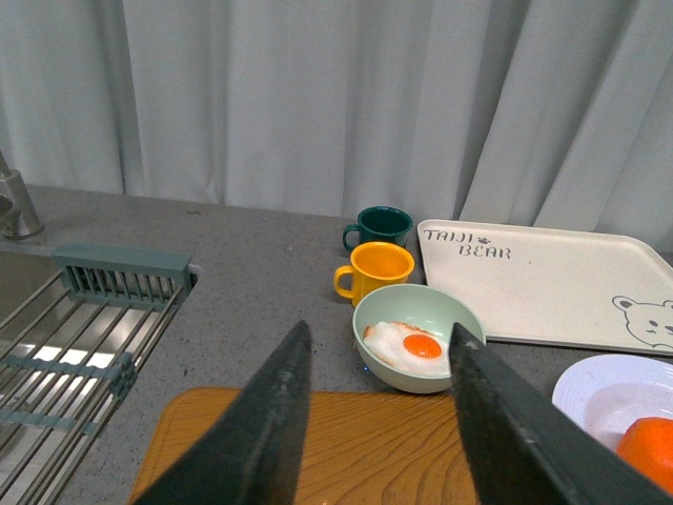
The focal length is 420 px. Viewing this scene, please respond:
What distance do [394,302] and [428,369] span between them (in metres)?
0.091

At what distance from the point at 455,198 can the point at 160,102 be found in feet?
1.594

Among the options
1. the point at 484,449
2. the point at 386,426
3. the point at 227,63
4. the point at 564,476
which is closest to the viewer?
the point at 564,476

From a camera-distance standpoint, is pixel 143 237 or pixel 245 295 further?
pixel 143 237

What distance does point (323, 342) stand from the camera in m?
0.475

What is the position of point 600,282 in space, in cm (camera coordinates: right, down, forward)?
(38.5, 3.5, 60.5)

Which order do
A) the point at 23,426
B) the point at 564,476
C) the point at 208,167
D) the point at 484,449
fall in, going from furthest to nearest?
the point at 208,167 → the point at 23,426 → the point at 484,449 → the point at 564,476

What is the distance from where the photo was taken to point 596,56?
55.7 cm

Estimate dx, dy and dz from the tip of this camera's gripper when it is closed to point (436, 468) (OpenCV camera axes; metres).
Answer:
(0.073, 0.155, 0.243)

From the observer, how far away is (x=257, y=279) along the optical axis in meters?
0.569

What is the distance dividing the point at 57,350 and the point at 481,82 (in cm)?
67.4

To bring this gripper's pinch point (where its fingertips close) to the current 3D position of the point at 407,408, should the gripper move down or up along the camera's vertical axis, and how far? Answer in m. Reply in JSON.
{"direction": "down", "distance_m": 0.122}

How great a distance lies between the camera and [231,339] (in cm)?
47.3

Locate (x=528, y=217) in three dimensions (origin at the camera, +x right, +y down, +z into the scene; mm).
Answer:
(323, -69, 702)

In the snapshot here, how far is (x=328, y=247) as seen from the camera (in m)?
0.645

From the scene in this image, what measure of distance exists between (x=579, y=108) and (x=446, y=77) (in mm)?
203

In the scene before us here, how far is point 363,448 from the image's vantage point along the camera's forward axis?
0.355 m

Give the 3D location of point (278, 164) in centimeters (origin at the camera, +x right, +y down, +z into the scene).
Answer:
(-9.4, -15.3, 68.4)

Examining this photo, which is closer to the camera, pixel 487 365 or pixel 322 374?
pixel 487 365

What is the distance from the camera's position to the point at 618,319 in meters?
0.539

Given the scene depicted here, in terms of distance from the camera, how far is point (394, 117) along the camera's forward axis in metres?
0.627

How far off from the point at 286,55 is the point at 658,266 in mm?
644

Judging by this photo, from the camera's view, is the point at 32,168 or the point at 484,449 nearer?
the point at 484,449

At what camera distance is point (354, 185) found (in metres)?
0.702

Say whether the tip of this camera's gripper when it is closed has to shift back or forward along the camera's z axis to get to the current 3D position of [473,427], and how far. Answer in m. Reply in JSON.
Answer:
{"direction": "back", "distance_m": 0.018}

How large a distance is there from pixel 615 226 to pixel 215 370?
0.662m

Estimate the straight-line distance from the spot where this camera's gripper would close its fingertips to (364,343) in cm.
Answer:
34.7
